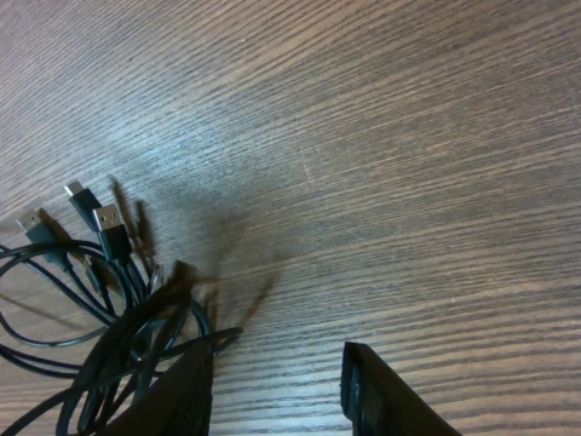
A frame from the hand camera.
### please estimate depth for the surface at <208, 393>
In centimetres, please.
Roughly 8.9 cm.

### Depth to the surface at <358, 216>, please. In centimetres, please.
Looks like 17.5 cm.

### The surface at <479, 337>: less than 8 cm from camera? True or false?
false

